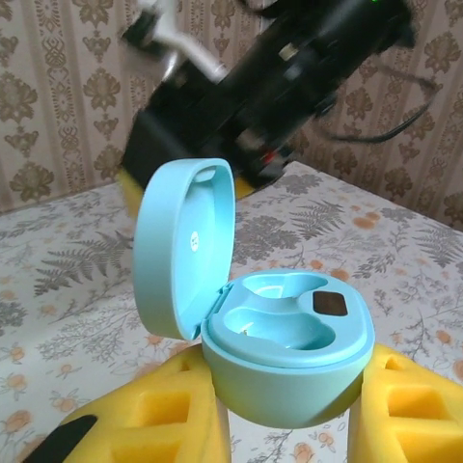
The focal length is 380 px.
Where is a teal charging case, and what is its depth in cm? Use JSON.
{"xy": [288, 335], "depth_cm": 8.6}
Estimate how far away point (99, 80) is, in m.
0.643
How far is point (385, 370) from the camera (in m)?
0.076
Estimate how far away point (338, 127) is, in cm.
89.4
